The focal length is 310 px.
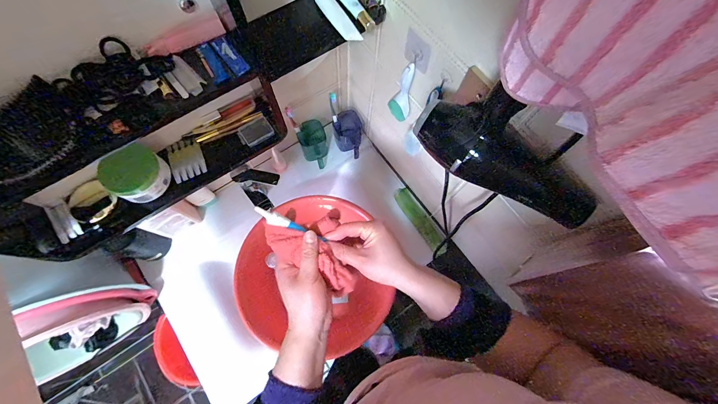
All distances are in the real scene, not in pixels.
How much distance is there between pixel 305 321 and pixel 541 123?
1.257ft

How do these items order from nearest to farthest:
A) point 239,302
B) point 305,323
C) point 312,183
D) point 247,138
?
point 305,323 < point 247,138 < point 239,302 < point 312,183

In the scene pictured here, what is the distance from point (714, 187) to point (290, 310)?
36.6cm

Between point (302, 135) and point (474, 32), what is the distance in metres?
0.551

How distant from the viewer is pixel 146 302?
75.3cm

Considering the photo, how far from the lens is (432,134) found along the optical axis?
416 millimetres

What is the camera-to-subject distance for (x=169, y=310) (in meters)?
0.799

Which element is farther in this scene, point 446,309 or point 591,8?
point 446,309

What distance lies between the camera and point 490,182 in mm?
402

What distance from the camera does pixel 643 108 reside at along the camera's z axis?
0.604ft

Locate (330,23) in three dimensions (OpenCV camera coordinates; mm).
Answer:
(-45, -284, 485)

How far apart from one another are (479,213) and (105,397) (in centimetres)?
206.3

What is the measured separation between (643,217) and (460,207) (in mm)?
521

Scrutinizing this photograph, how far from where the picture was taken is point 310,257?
1.240ft

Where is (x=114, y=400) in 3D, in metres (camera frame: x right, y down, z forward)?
(-1.255, 1.017, 1.566)

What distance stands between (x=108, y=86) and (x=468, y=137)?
1.568 ft

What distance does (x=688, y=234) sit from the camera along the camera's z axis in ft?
0.563

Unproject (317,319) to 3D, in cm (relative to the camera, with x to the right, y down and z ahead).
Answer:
(-5.0, 14.2, 36.9)

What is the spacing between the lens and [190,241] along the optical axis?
2.737ft

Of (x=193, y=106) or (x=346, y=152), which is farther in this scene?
(x=346, y=152)

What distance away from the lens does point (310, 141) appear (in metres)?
0.859

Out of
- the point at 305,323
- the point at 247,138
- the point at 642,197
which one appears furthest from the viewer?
the point at 247,138

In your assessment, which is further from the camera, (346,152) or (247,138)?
(346,152)
